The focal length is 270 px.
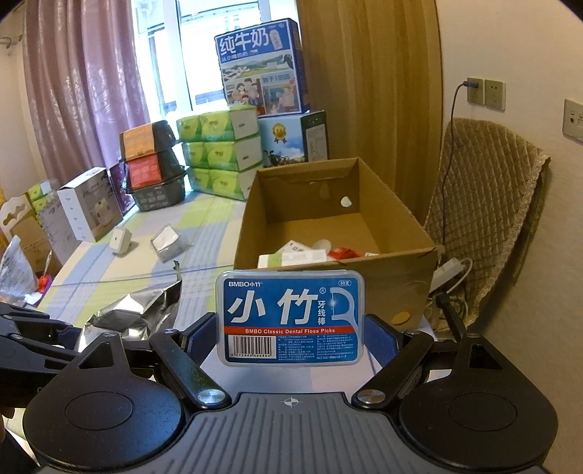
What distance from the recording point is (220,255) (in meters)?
0.534

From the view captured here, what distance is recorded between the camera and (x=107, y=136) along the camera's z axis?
1.358 metres

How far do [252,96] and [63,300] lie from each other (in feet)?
2.336

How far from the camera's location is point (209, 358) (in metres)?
0.333

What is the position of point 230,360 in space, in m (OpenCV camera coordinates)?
(-0.030, 0.053, 0.127)

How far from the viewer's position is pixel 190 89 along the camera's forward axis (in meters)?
1.516

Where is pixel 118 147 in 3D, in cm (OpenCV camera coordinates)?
(-112.1, -69.1, 143.0)

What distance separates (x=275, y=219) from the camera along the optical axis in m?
0.597

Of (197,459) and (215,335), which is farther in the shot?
(215,335)

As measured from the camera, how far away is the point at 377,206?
1.484 feet

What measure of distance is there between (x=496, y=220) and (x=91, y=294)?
3.290 feet

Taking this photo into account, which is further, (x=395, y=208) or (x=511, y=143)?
(x=511, y=143)

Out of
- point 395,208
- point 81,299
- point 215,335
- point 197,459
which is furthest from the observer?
point 81,299

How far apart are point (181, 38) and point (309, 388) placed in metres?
2.005

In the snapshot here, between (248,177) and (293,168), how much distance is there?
8.36 inches

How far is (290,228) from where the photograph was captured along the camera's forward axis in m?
0.577

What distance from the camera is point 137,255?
57.4 cm
